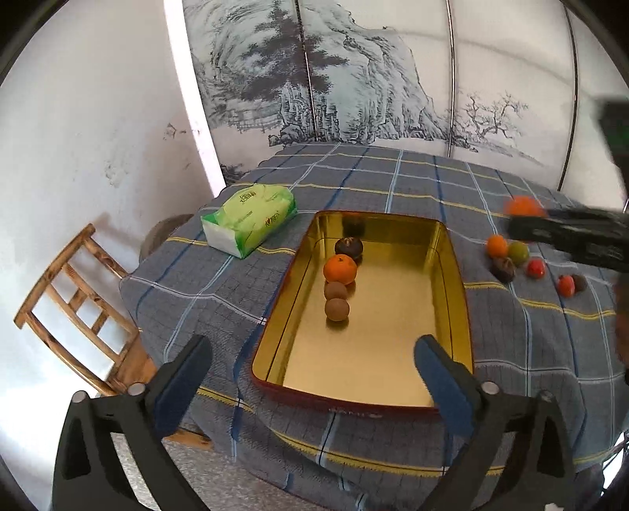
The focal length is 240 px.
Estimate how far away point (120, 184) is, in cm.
64.9
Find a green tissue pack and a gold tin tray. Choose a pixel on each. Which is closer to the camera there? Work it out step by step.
Green tissue pack: at (248, 218), depth ≈ 33.1 cm
Gold tin tray: at (452, 283), depth ≈ 23.0 cm
Depths: 23.0 < 33.1
Closer: gold tin tray
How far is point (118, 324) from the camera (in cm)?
58.0
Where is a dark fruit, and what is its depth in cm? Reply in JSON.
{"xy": [349, 247], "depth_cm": 30.2}
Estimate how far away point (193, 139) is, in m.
0.914
